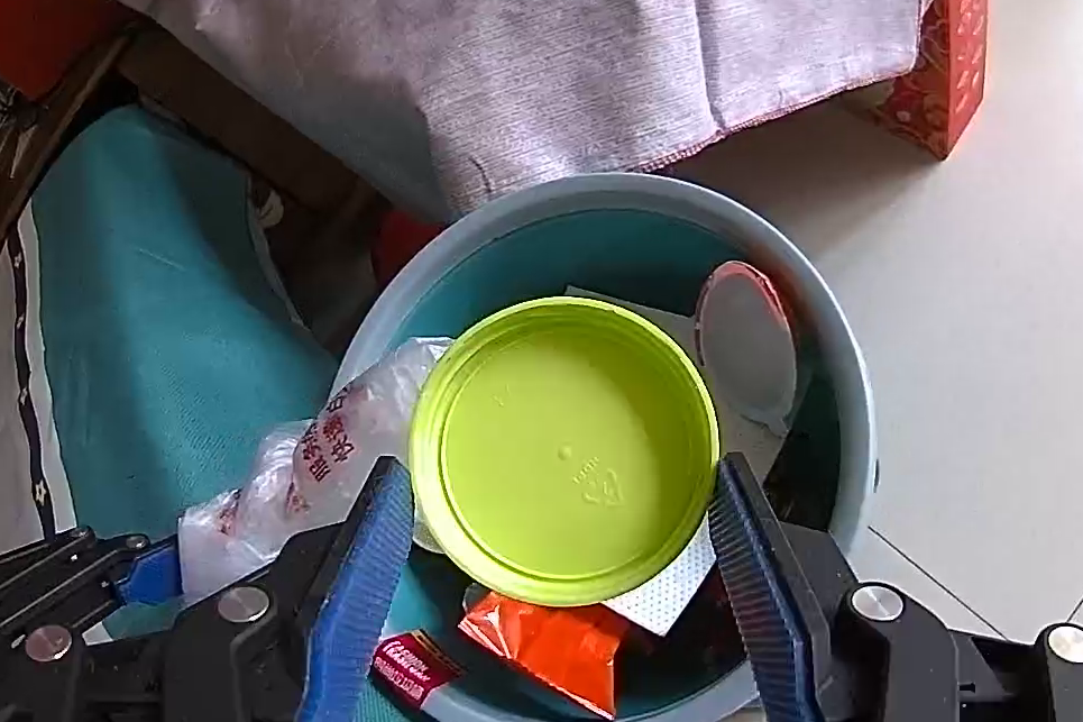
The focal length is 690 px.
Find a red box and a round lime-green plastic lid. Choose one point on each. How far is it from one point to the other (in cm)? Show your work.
Red box: pixel (923, 106), depth ~ 60.1 cm
Round lime-green plastic lid: pixel (561, 436), depth ~ 12.9 cm
Gap across the image ~ 42.0 cm
Depth gap = 60.1 - 12.9 = 47.2 cm
Total distance = sqrt(gap across the image**2 + depth gap**2) = sqrt(42.0**2 + 47.2**2) = 63.2 cm
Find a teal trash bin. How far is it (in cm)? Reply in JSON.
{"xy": [636, 238], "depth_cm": 30.5}
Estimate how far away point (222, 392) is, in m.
0.34
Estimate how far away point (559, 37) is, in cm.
31.1
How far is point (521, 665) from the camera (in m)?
0.23
